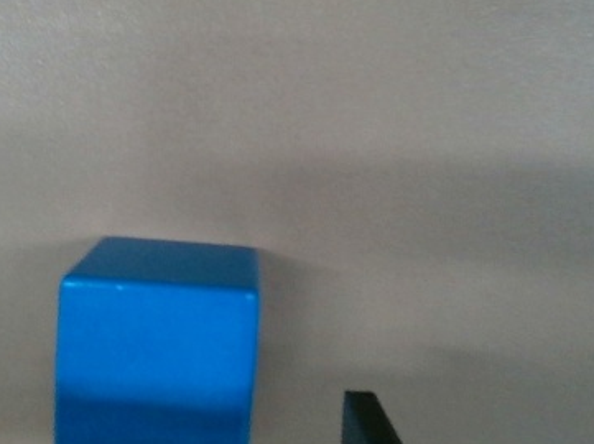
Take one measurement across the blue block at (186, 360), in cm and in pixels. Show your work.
Real size ≈ 5.0 cm
Endpoints: (56, 350), (257, 366)
Size in the image = sqrt((257 - 56)^2 + (366 - 350)^2) = 202 px
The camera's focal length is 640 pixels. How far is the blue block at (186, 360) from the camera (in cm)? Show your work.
Depth = focal length * real size / size in the image = 640 * 5.0 / 202 = 15.8 cm
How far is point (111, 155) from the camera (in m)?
0.20
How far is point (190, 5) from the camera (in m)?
0.19
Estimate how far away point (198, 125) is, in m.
0.19
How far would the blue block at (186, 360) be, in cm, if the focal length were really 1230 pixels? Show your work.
Depth = focal length * real size / size in the image = 1230 * 5.0 / 202 = 30.4 cm
